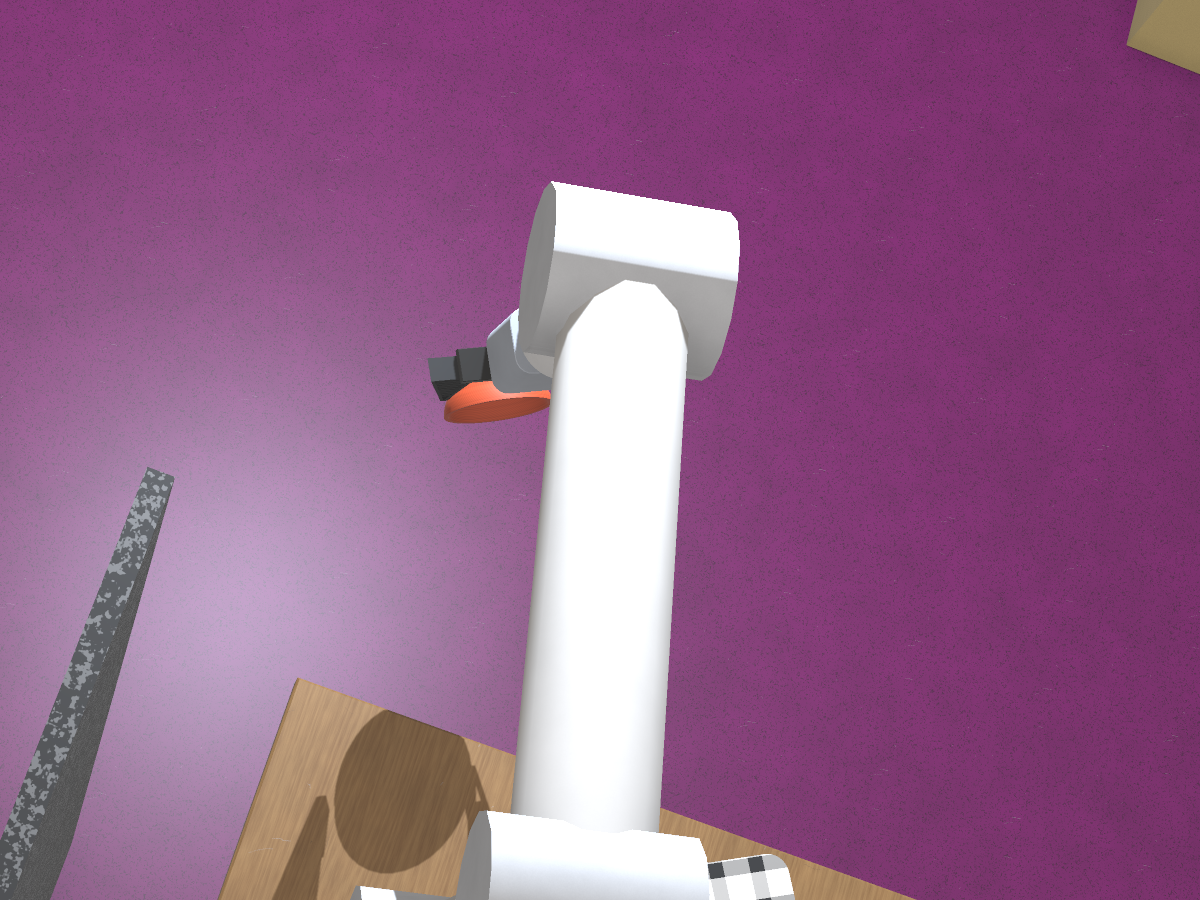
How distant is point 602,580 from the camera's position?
163.3 centimetres

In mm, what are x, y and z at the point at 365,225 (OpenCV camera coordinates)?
(-267, -255, 3272)

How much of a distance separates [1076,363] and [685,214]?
170.2 cm

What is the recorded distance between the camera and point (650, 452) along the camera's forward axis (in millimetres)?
1699

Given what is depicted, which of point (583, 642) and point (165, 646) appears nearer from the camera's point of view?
point (583, 642)

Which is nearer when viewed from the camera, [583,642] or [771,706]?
[583,642]

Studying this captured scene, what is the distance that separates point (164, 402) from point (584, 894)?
1731 millimetres

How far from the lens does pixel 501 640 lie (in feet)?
10.276

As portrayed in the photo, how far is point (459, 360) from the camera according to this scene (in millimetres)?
1997

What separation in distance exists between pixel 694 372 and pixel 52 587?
54.74 inches

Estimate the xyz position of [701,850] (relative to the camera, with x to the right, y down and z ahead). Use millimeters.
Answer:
(54, 214, 1538)

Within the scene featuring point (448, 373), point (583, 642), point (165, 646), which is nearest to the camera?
point (583, 642)

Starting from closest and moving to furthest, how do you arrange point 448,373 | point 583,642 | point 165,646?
point 583,642 < point 448,373 < point 165,646

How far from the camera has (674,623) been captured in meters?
3.186

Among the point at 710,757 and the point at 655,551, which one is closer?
the point at 655,551

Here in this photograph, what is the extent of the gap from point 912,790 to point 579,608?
162.4 centimetres

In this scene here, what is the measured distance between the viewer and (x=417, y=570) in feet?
10.296

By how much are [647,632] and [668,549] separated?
0.227 ft

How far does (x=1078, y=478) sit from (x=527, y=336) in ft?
5.502

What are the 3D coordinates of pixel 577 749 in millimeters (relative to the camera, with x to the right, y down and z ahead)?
(-12, 163, 1565)

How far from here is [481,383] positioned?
2.076 meters

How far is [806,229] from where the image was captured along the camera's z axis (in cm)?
340.4

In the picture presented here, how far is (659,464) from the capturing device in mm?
1700
